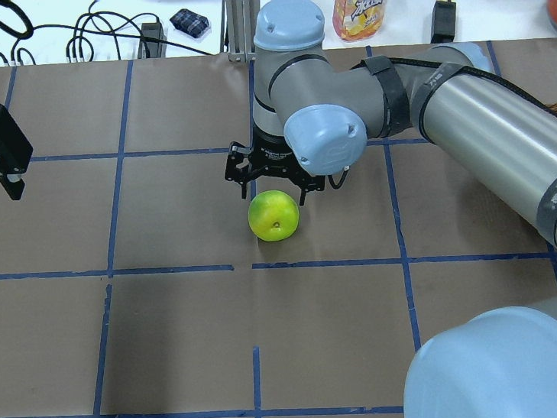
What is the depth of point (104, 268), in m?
0.90
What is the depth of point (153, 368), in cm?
82.3
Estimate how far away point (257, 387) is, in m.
0.80
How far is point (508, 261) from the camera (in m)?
0.86
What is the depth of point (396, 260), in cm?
87.3
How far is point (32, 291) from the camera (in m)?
0.89
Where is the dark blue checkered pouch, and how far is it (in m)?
(191, 24), 1.207 m
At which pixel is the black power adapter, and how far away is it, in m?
(443, 11), 1.177 m
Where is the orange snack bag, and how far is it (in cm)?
(353, 20), 114.2 cm
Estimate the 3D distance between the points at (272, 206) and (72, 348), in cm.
38.6
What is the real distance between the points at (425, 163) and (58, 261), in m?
0.66
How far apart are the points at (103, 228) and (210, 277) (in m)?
0.21
